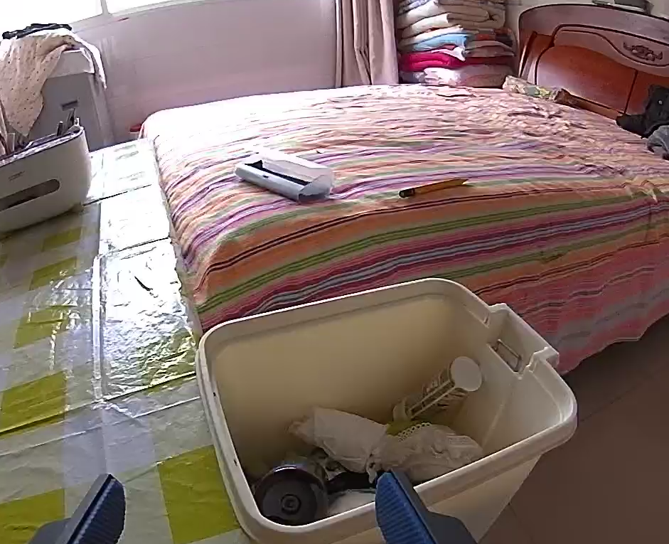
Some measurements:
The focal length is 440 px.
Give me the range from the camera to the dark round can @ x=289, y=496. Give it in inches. 9 inches
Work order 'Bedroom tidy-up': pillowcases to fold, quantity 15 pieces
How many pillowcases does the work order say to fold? The work order says to fold 15 pillowcases.
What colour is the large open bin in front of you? The bin is cream.
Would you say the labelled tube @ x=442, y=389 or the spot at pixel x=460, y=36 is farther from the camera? the spot at pixel x=460, y=36
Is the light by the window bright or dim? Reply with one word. Bright
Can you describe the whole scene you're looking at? I'm looking at a bedroom with a large bed under a striped cover, and a pile of folded bedding stands beyond it. In front of me is an open plastic bin holding a few items, including a dark round object and some crumpled pale material. To the left is a surface with a shiny checked covering and a white container on it.
